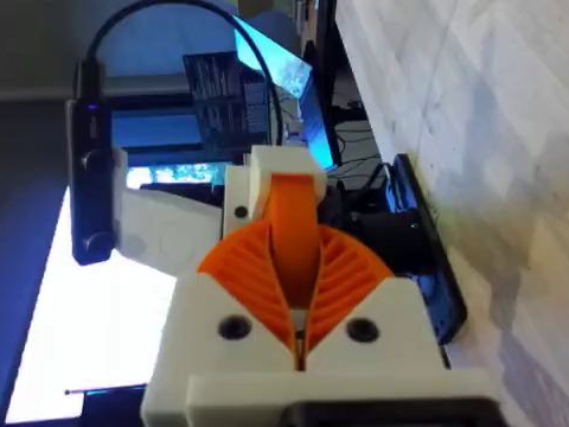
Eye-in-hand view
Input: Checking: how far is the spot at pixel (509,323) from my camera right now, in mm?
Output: ~302 millimeters
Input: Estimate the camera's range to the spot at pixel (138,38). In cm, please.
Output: ~269.3 centimeters
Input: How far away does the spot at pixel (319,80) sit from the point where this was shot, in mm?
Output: ~1013 millimeters
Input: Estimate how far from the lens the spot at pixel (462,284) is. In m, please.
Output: ~0.368 meters
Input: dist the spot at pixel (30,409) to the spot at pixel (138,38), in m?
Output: ~2.155 meters
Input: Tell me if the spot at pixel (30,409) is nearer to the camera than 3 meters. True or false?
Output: True
